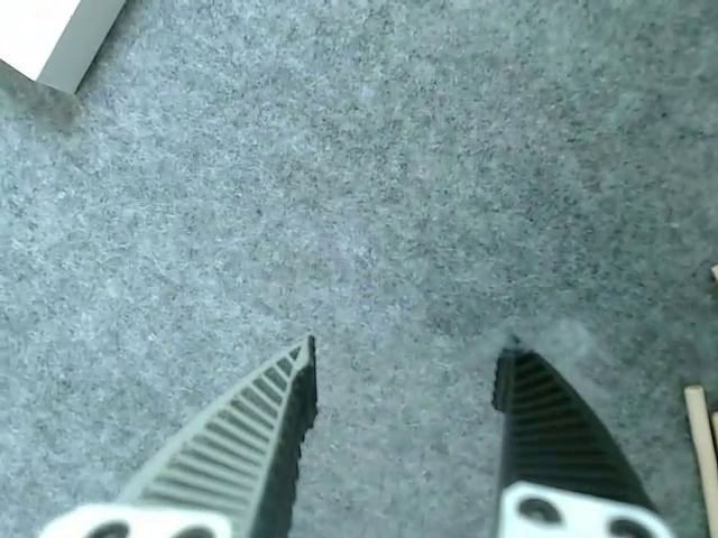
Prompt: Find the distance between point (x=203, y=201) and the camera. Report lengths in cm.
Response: 19.5

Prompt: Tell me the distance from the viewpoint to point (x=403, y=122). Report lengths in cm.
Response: 18.6

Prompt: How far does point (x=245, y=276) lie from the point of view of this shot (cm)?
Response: 19.7

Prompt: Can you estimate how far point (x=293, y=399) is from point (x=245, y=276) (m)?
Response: 0.100

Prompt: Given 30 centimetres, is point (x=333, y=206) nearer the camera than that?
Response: Yep.

